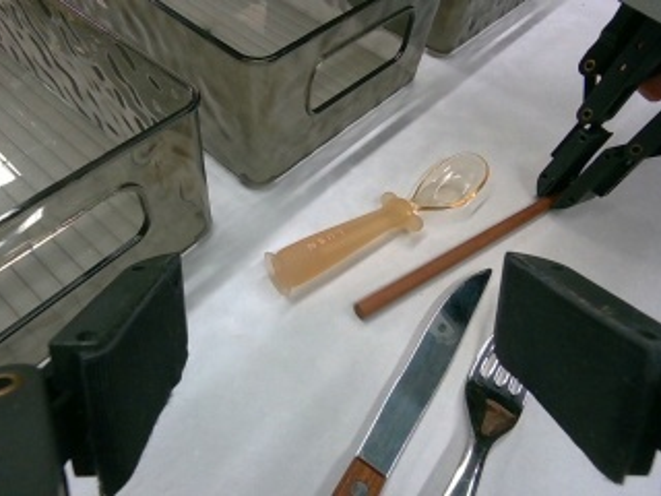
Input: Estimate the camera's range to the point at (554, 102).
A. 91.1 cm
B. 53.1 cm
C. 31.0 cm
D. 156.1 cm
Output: C. 31.0 cm
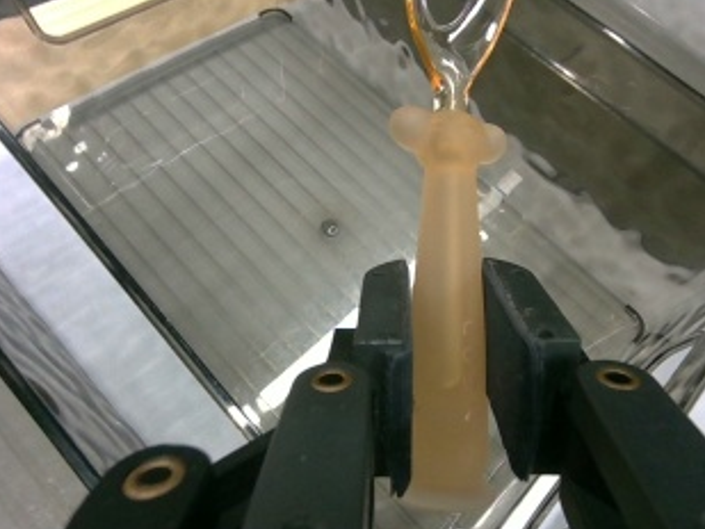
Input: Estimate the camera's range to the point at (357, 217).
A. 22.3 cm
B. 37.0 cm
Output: A. 22.3 cm
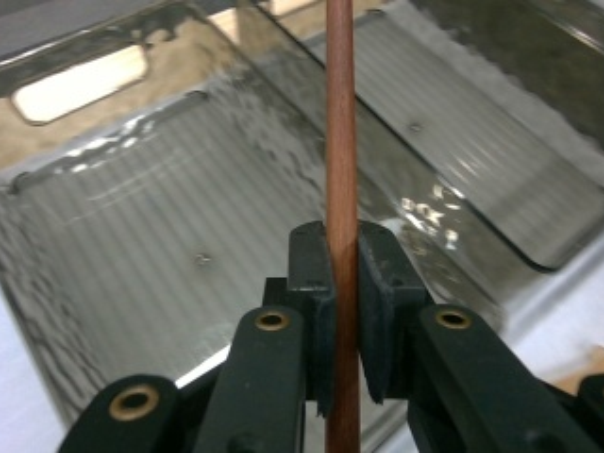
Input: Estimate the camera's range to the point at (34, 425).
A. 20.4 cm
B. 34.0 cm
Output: A. 20.4 cm
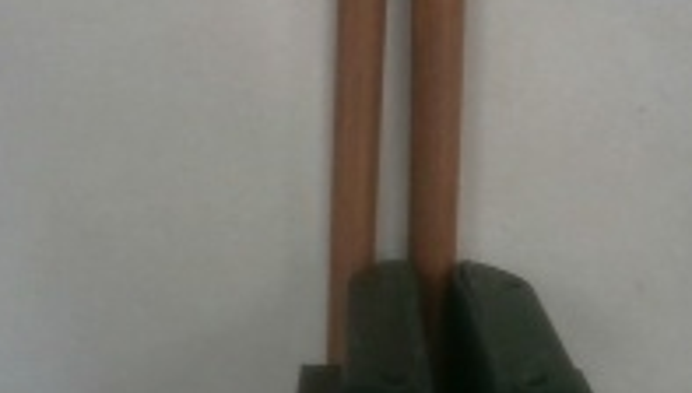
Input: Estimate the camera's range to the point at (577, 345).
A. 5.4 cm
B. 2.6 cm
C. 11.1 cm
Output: C. 11.1 cm
